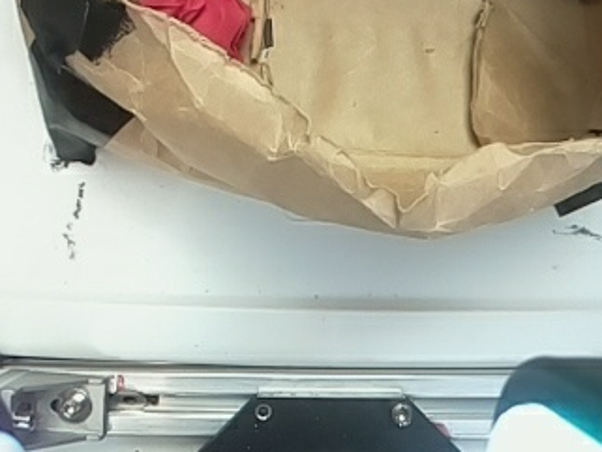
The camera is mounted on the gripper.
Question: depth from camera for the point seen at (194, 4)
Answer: 25.3 centimeters

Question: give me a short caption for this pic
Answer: Open brown paper bag taped to a white surface

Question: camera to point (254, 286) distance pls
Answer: 28.6 centimeters

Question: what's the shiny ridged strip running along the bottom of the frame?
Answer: It looks like a metal rail, probably aluminum extrusion.

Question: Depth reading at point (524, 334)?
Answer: 29.3 centimeters

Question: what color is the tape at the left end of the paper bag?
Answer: black

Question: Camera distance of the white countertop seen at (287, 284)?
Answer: 28.7 centimeters

